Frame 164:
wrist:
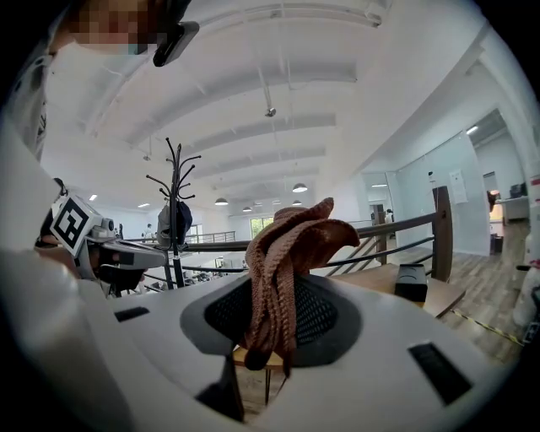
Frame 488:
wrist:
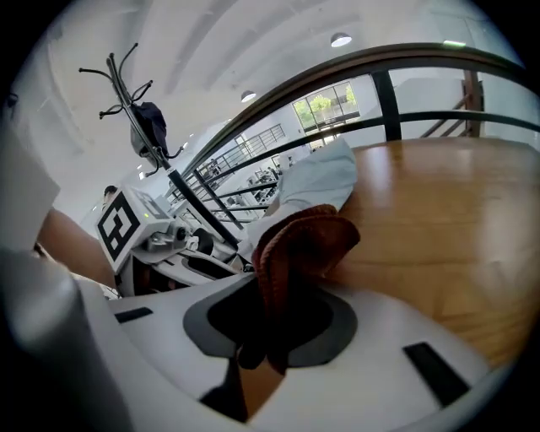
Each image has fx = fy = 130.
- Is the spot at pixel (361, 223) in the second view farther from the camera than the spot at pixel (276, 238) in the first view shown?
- yep
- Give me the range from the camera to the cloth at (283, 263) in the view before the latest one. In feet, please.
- 0.3 feet
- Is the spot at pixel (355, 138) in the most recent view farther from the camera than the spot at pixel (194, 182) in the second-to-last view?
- nope
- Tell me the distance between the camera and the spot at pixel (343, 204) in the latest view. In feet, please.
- 0.7 feet
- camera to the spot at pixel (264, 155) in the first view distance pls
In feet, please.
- 14.3 feet
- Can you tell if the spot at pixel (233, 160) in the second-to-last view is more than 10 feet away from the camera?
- yep
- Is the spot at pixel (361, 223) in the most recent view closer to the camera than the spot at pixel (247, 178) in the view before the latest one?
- yep
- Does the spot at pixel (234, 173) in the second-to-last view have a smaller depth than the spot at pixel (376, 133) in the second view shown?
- nope
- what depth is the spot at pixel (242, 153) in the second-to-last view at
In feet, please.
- 13.5 feet
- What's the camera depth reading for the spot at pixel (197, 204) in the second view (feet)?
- 1.9 feet
